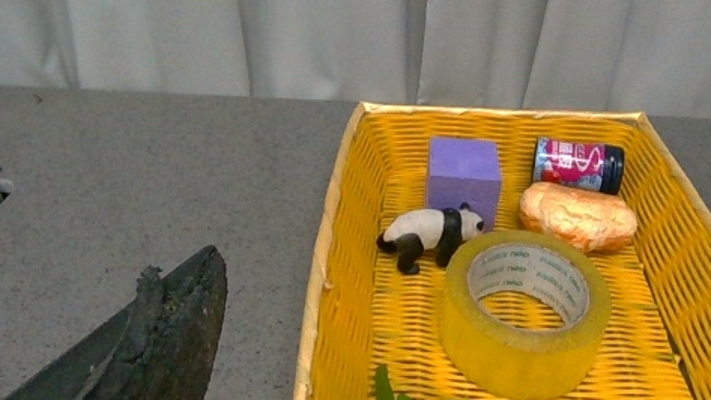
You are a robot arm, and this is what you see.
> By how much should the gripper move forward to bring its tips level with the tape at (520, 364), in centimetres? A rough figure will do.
18 centimetres.
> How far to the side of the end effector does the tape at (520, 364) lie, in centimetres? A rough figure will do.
Right 6 centimetres.
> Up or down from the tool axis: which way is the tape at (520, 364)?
Down.
